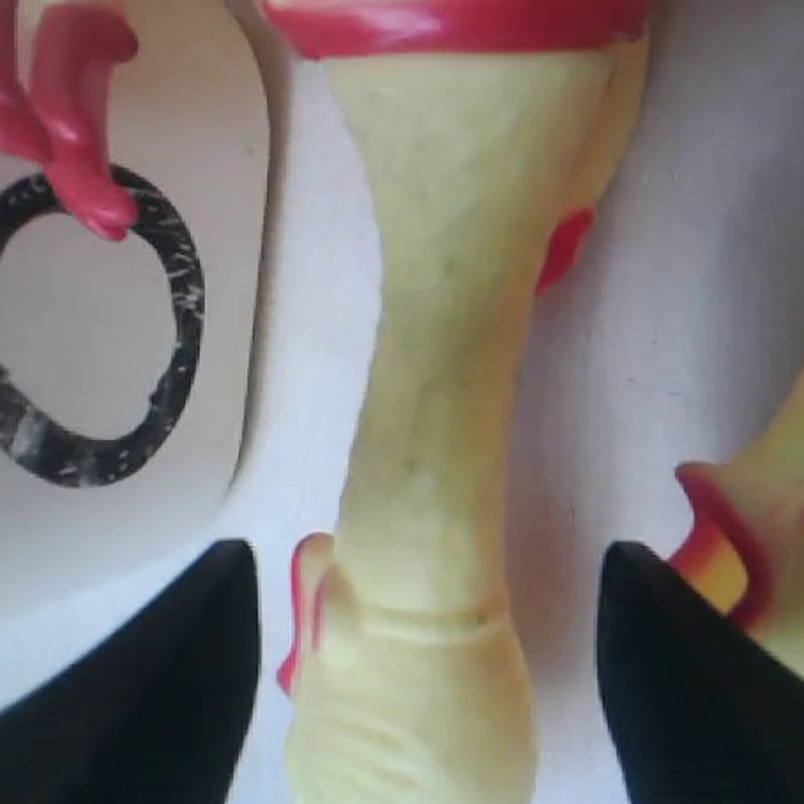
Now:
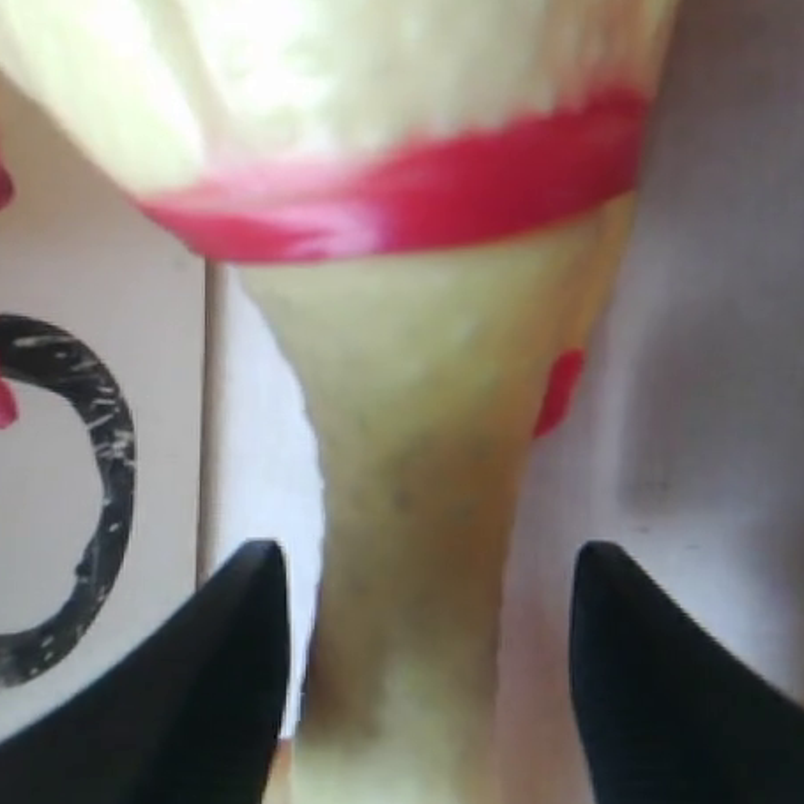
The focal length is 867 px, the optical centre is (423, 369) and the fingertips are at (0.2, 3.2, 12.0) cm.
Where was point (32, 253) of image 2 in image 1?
[138, 119]
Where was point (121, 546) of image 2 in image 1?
[186, 388]
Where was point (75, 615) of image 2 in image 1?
[146, 437]
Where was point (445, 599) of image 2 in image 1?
[476, 356]
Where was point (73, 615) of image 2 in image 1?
[145, 437]
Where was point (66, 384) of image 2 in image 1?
[154, 235]
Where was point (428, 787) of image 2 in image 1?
[451, 518]
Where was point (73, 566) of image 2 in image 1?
[148, 394]
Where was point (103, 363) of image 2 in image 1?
[184, 223]
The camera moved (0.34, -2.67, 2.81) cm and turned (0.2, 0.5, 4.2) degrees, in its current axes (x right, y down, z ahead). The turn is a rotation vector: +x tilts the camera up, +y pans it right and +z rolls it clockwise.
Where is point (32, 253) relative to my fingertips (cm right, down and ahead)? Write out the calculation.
In image 1: (138, 119)
Lens distortion: small
Without the rotation = (138, 119) rotated by (-0.2, -0.5, -4.2) degrees = (112, 143)
Parallax in y = 143 - 253 = -110 px
Pixels from centre = 143 - 369 = -226 px
Depth = (focal length * move down - pixels from centre * move ahead) / parallax = (867 * (-2.67) - (-226) * 2.81) / (-110) = (-2314.89 - (-635.06)) / (-110) = -1679.83 / (-110) = 15.3 cm
Right of the camera = (x - centre x) * depth / focal length = (32 - 423) * 15.3 / 867 = -6.9 cm
Down from the camera = (y - centre y) * depth / focal length = (253 - 369) * 15.3 / 867 = -2.0 cm
Offset = (right, down, depth) - fingertips = (-6.9, -2.0, 15.3) - (0.2, 3.2, 12.0) = (-7.1, -5.2, 3.3) cm
Between the fingers? no
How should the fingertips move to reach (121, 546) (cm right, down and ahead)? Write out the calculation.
In image 1: (186, 388)
Lens distortion: small
Without the rotation = (186, 388) rotated by (-0.2, -0.5, -4.2) degrees = (180, 409)
Parallax in y = 409 - 546 = -137 px
Pixels from centre = 409 - 369 = 40 px
Depth = (focal length * move down - pixels from centre * move ahead) / parallax = (867 * (-2.67) - 40 * 2.81) / (-137) = (-2314.89 - 112.4) / (-137) = -2427.29 / (-137) = 17.7 cm
Right of the camera = (x - centre x) * depth / focal length = (121 - 423) * 17.7 / 867 = -6.2 cm
Down from the camera = (y - centre y) * depth / focal length = (546 - 369) * 17.7 / 867 = 3.6 cm
Offset = (right, down, depth) - fingertips = (-6.2, 3.6, 17.7) - (0.2, 3.2, 12.0) = (-6.4, 0.4, 5.7) cm
Between the fingers? no
